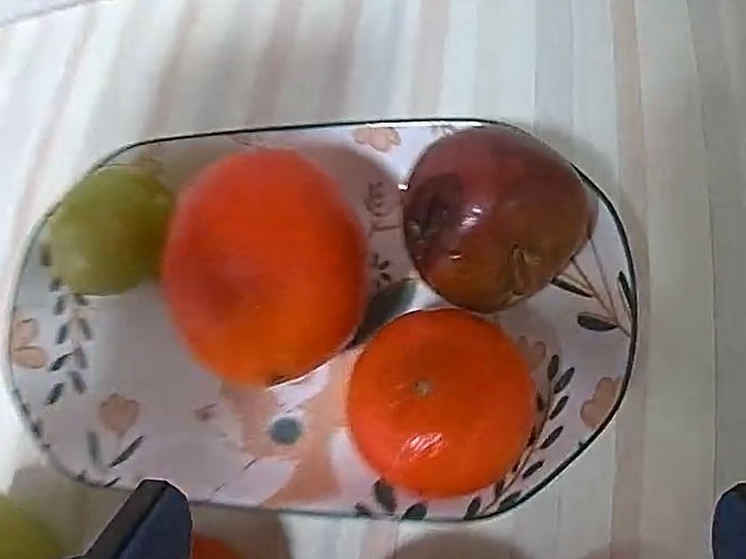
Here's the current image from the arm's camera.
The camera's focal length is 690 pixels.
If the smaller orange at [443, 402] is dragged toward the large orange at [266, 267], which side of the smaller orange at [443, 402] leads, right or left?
Left.
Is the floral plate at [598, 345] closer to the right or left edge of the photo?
Right.
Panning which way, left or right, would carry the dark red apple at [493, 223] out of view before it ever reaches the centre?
Left.
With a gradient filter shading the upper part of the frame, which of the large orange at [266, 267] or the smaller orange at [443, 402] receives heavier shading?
The large orange.
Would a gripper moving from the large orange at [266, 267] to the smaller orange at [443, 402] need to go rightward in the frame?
Yes.
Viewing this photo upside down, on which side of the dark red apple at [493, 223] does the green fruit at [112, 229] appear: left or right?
Right.
